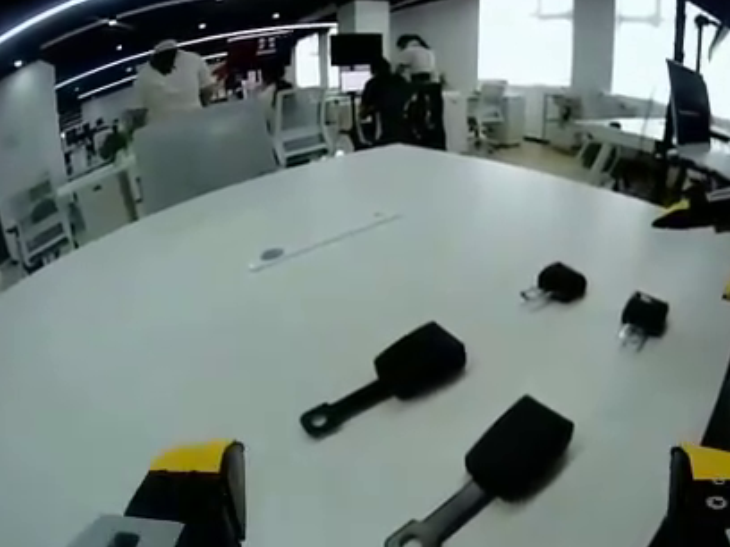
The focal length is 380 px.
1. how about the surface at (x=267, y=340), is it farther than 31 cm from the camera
yes
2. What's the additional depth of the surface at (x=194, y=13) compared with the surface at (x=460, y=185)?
382.8 cm
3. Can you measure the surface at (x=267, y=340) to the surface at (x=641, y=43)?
476.5 cm
